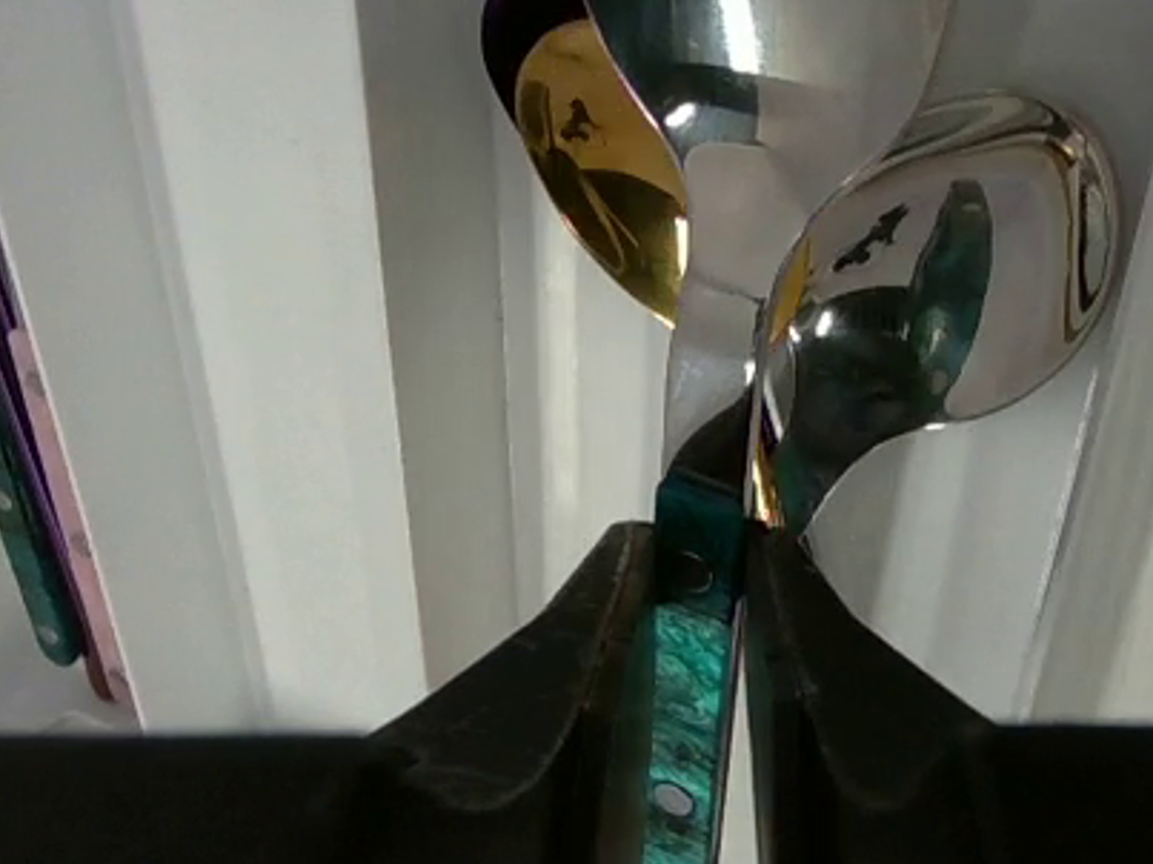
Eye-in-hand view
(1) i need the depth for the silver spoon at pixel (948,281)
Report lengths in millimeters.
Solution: Around 143 millimeters.
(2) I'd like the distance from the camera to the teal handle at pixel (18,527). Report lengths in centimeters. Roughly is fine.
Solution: Around 27 centimeters.
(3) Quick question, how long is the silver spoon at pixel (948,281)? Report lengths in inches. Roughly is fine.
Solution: Around 2 inches.
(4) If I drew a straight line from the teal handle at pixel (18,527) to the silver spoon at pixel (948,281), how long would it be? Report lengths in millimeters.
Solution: Around 243 millimeters.
